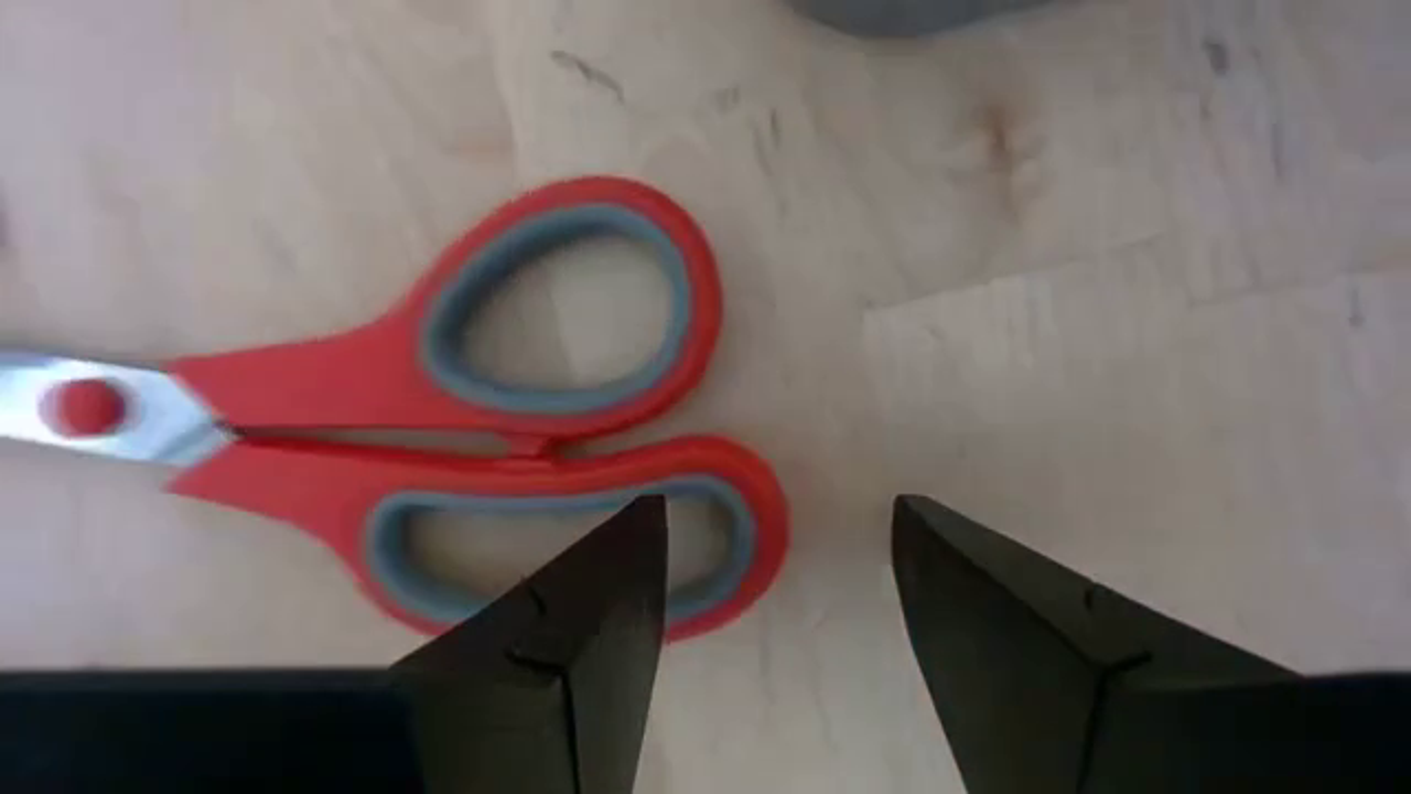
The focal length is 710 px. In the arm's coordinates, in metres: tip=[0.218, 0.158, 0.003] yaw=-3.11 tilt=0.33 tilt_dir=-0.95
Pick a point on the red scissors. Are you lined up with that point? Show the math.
Red scissors: pixel (192, 415)
Going straight down, the gripper lands at: (778, 522)
Error right in the image ≈ -0.103 m
Error up in the image ≈ 0.014 m
Image right, in the arm's axes = (cos(yaw), sin(yaw)) = (cos(-3.11), sin(-3.11)) = (-1.000, -0.032)
Image up, in the arm's axes = (-sin(yaw), cos(yaw)) = (0.032, -1.000)
Move = error right * image right + error up * image up = -0.103 * (-1.000, -0.032) + 0.014 * (0.032, -1.000) = (0.103, -0.011) m
New position = tip + move = (0.218, 0.158) + (0.103, -0.011) = (0.321, 0.147) m
Length of the move = sqrt(0.103^2 + (-0.011)^2) = 0.104 m
Lined up (within 0.02 m)? 0.104 >= 0.02, so no
